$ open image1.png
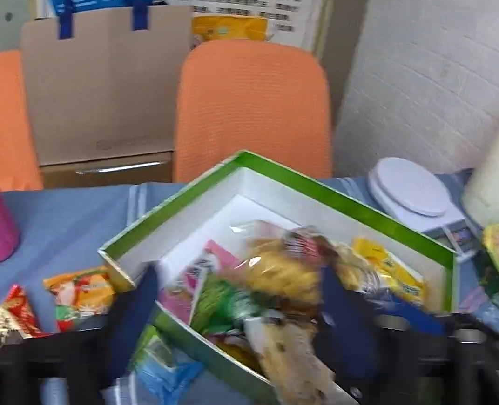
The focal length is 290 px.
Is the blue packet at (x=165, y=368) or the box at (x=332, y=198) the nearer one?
Going with the blue packet.

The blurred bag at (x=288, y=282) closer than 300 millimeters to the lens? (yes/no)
Yes

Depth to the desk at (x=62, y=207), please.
Its depth is about 315 millimeters.

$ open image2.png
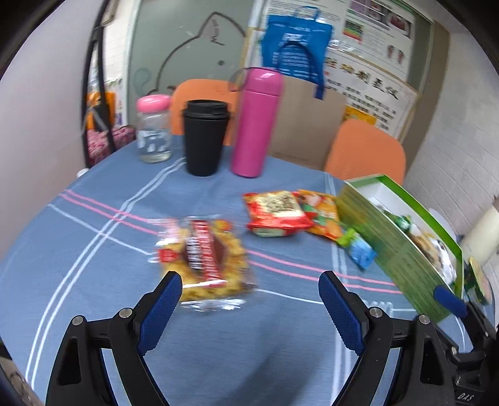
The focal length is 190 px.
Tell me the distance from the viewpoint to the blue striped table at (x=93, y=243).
Its depth is about 182 millimeters.

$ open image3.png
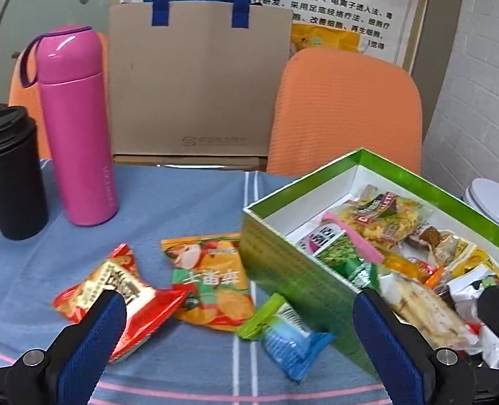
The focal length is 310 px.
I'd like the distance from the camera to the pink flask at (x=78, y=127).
Maybe 240 millimeters.

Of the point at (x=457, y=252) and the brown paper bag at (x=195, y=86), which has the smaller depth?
It's the point at (x=457, y=252).

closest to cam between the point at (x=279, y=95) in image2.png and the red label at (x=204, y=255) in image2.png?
I'd say the red label at (x=204, y=255) in image2.png.

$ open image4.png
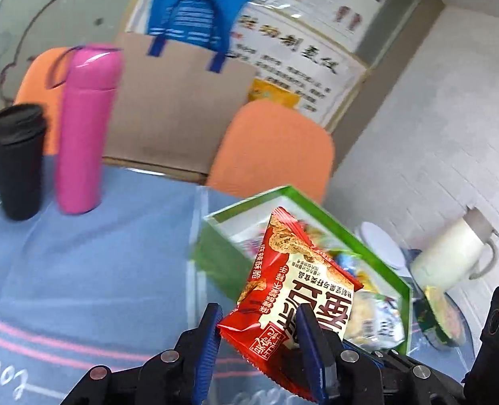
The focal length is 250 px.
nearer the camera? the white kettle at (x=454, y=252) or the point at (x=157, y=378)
The point at (x=157, y=378).

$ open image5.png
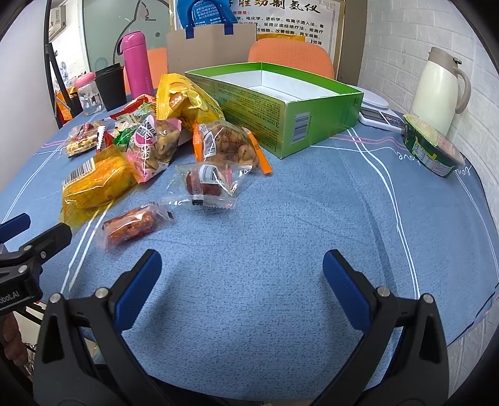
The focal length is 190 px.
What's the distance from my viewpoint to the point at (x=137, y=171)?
Close to 179 millimeters.

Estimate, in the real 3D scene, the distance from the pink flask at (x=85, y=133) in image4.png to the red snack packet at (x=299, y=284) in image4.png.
I get 244 millimeters.

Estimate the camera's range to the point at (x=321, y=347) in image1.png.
Close to 129 millimeters.

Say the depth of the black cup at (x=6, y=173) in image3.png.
223 millimeters.

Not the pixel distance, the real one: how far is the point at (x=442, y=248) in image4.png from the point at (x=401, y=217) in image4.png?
The distance is about 294 millimeters.

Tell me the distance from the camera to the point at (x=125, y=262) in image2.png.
179 millimeters.

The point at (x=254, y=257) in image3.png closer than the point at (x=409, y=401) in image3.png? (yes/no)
No

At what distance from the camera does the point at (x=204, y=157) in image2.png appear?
Approximately 302 millimeters.

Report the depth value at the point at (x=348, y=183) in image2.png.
The depth is 271 millimeters.

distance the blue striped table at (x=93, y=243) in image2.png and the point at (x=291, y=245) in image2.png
It's about 261 millimeters.

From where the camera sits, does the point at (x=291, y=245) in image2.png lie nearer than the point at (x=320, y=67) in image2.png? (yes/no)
Yes

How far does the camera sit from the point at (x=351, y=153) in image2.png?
Somewhere near 610 millimeters.

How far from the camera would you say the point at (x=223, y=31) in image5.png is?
Looks like 605 millimeters.

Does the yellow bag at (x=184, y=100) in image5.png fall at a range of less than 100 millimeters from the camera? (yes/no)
No

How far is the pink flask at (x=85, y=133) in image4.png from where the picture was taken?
Approximately 207 millimeters.

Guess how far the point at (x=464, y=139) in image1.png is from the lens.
The depth is 529 millimeters.

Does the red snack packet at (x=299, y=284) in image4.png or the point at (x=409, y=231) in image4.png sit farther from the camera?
The point at (x=409, y=231) in image4.png is the more distant one.

